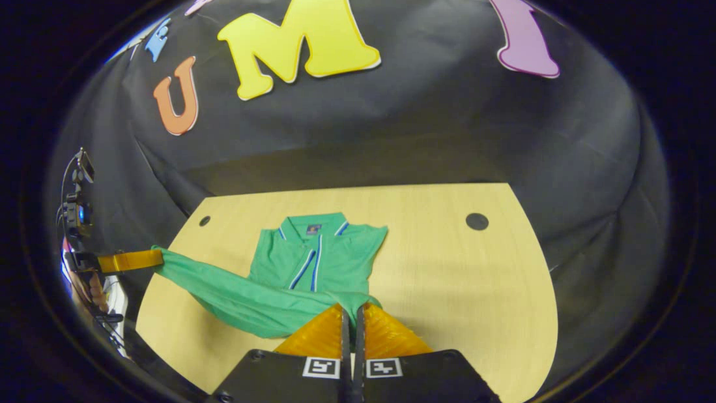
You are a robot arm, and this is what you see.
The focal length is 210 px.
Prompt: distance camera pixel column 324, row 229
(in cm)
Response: 47.9 cm

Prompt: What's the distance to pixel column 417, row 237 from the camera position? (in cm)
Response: 42.1 cm

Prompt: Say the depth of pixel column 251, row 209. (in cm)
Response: 60.1 cm

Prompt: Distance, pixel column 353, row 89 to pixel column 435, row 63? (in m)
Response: 0.165 m

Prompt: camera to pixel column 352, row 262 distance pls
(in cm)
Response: 39.3 cm

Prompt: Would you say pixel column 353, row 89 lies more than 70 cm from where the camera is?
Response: no

